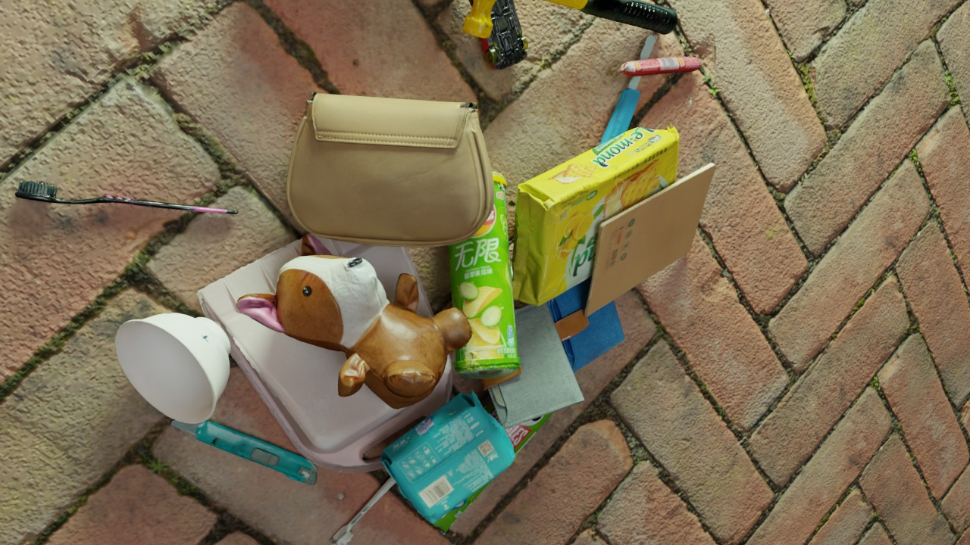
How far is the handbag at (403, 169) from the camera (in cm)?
70.1
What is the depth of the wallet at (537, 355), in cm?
81.9
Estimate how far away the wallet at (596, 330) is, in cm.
89.3
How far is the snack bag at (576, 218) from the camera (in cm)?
81.8
